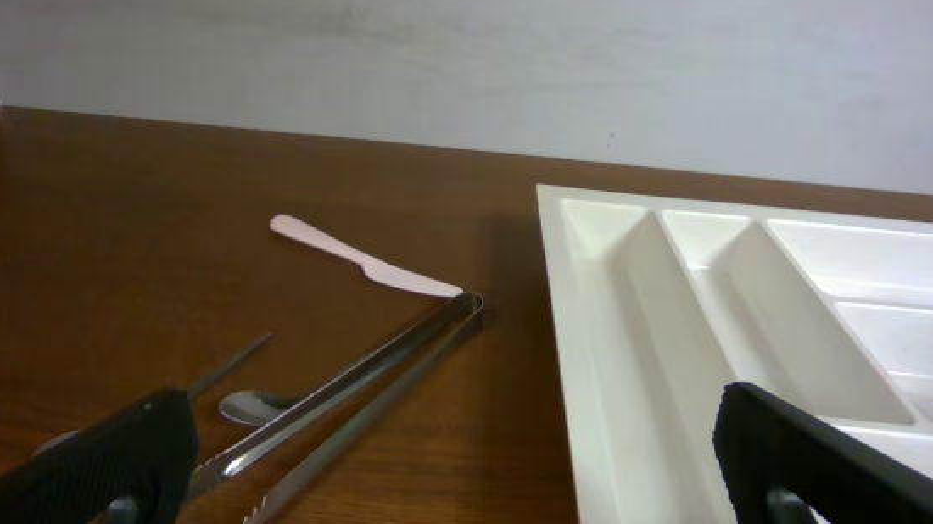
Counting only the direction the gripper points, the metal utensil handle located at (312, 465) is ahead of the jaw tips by 11 cm.
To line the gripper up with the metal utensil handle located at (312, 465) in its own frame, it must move 15 cm down.
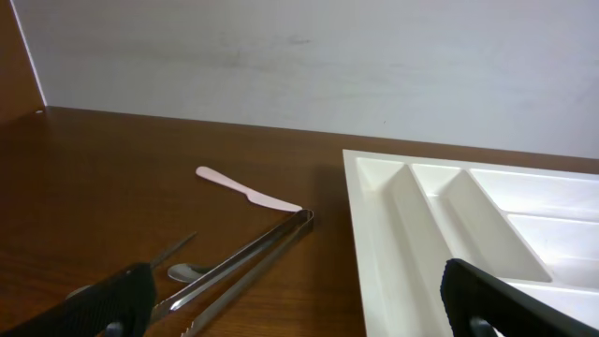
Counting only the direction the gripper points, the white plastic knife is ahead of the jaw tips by 28 cm.
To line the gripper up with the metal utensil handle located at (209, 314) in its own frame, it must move 15 cm down.
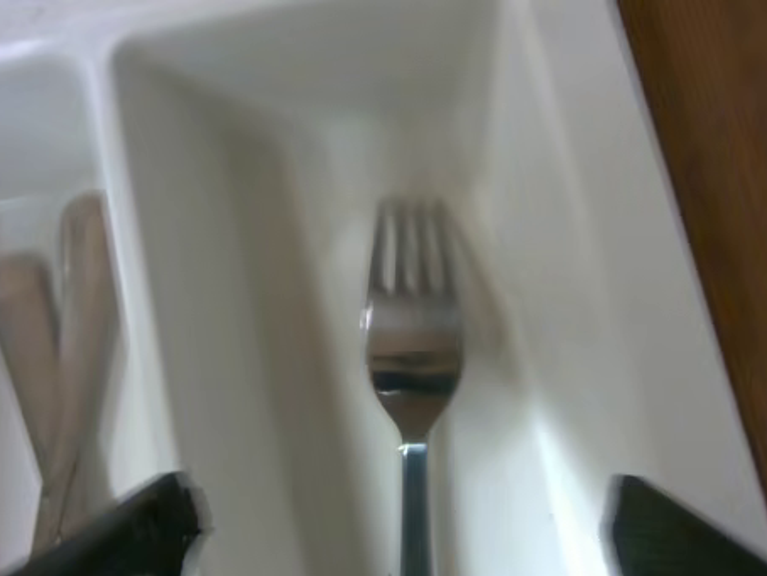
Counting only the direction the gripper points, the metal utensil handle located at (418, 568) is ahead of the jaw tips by 3 cm.
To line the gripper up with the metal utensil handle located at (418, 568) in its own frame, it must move 6 cm down.
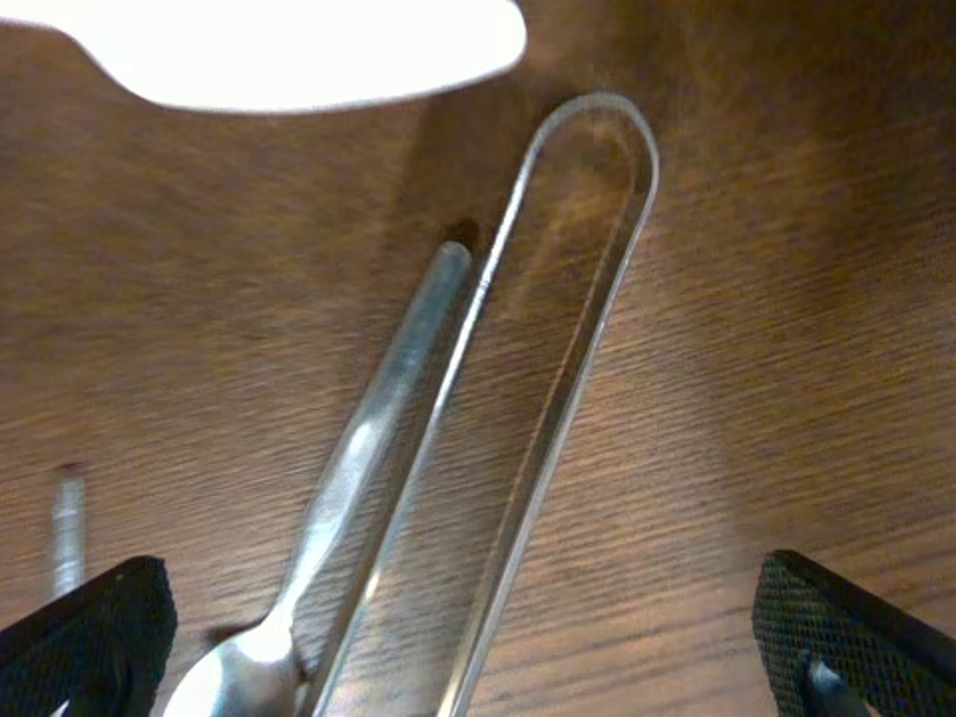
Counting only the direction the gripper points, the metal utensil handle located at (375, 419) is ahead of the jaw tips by 5 cm.
